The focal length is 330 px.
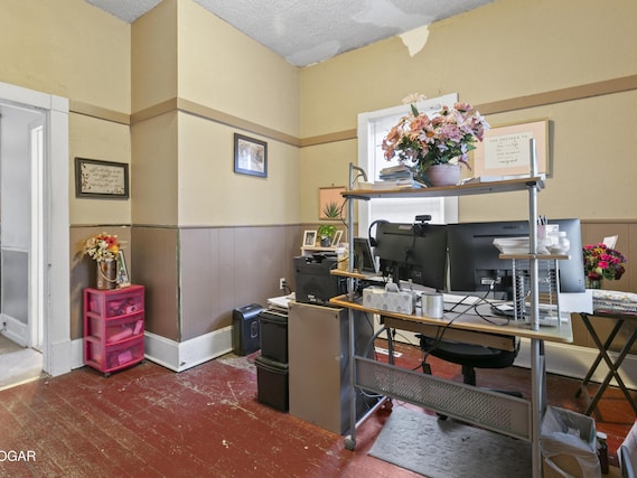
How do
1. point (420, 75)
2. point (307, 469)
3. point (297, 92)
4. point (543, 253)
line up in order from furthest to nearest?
point (297, 92) → point (420, 75) → point (307, 469) → point (543, 253)

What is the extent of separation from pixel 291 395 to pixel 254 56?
3420 millimetres

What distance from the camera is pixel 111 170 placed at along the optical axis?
10.3 ft

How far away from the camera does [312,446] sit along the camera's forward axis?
195 cm

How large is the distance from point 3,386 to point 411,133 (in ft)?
11.6

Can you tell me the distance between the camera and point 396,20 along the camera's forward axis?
10.9 feet

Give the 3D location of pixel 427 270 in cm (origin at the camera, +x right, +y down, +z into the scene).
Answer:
(61, 18, 190)

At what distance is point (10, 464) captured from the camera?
5.79 ft

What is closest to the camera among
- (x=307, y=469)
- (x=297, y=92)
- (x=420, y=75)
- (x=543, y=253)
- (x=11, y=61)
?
(x=543, y=253)

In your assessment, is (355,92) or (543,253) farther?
(355,92)

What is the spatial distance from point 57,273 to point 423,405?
9.96 feet

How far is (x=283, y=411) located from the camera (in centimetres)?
229

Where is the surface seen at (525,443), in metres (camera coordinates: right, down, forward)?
(1.21, 1.20, 1.98)

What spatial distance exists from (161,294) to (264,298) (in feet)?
3.78

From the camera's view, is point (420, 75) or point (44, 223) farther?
point (420, 75)

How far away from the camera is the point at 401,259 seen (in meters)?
2.00

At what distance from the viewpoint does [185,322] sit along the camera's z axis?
9.72ft

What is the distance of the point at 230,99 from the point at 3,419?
313 cm

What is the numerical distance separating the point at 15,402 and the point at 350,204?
2.79 m

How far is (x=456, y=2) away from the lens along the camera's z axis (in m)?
3.08

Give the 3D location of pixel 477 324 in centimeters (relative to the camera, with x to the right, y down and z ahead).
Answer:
(76, 41, 160)

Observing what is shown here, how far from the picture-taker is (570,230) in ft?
5.62

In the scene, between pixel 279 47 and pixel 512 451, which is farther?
pixel 279 47
